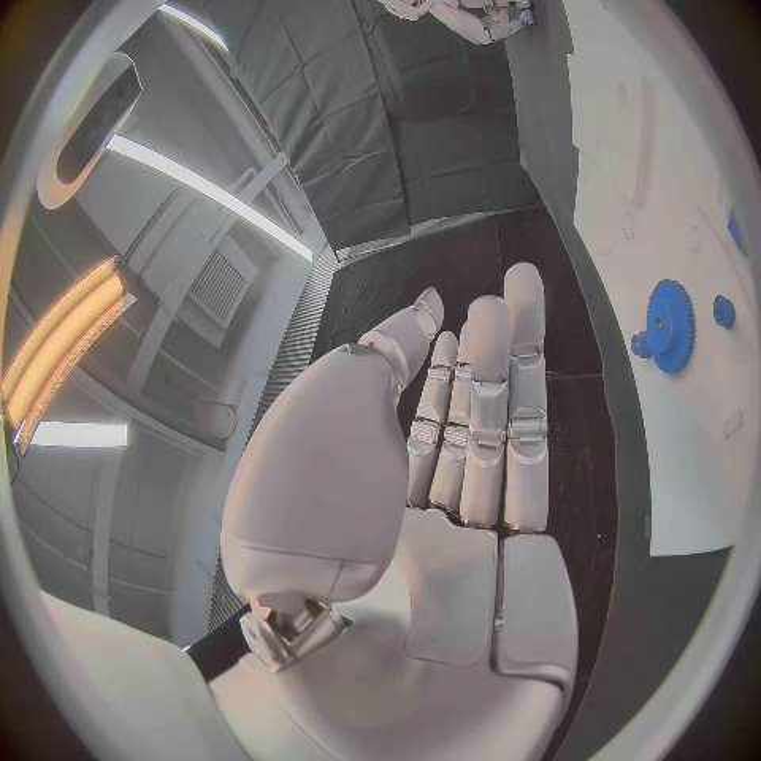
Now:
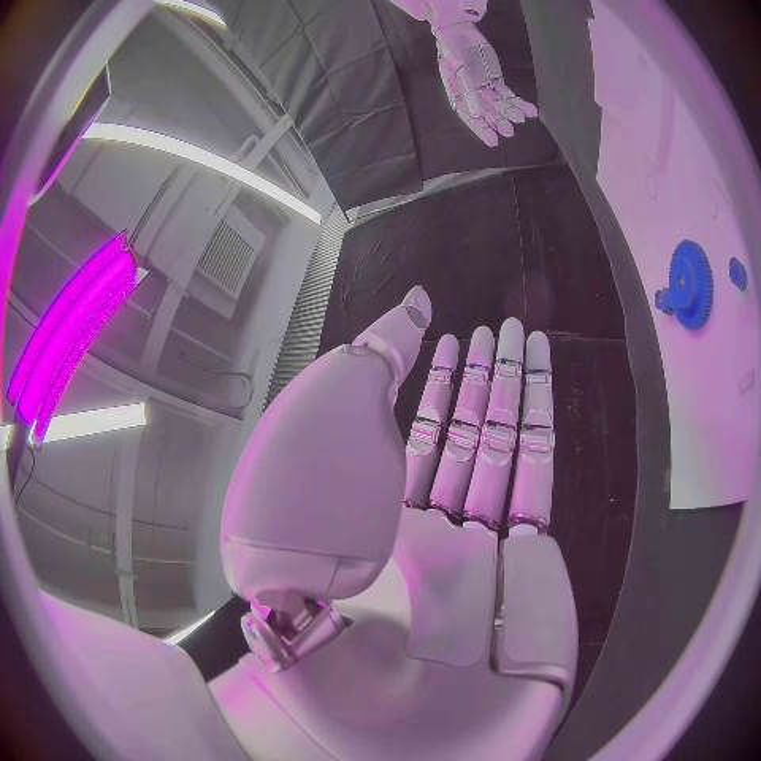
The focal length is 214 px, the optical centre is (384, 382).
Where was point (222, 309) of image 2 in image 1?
[211, 338]
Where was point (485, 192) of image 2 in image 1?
[470, 236]
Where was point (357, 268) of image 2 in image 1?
[344, 308]
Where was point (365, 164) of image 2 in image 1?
[356, 206]
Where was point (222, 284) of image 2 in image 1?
[213, 312]
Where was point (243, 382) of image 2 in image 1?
[227, 413]
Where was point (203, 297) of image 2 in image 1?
[193, 323]
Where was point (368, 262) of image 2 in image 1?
[355, 302]
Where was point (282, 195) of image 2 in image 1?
[276, 231]
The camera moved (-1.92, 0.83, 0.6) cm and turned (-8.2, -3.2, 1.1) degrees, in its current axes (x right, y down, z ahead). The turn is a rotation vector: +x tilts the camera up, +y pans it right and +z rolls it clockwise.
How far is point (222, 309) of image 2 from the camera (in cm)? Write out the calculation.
Same point in image 1: (211, 338)
Lens distortion: too large to triangulate
Depth ≈ 150.3 cm
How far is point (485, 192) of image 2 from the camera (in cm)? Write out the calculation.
Same point in image 1: (470, 236)
Lens distortion: too large to triangulate
Depth ≈ 86.8 cm
